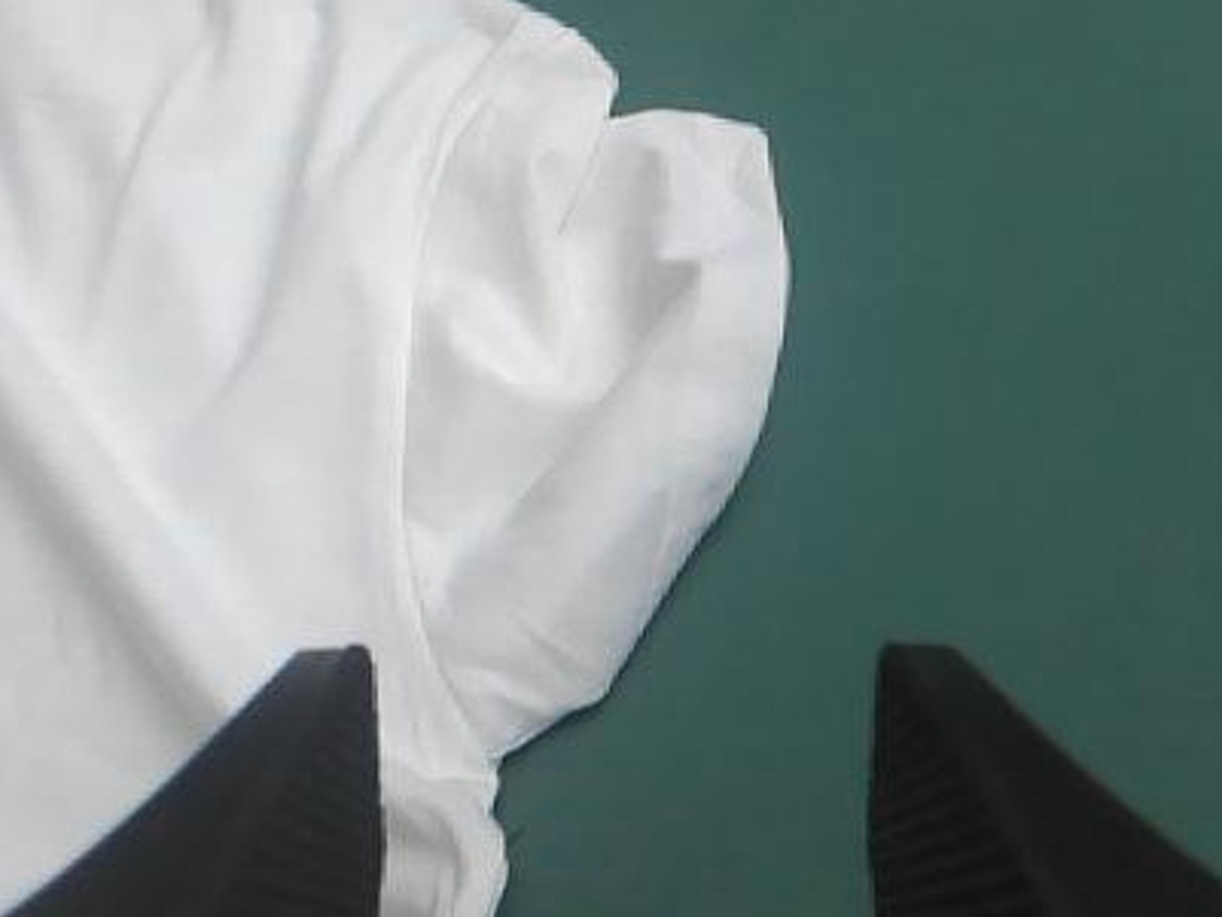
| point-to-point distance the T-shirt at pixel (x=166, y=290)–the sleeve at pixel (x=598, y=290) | 12.2 centimeters. |
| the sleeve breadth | 9.8 centimeters. |
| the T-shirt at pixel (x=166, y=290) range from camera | 42.4 centimeters. |
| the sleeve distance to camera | 42.6 centimeters. |
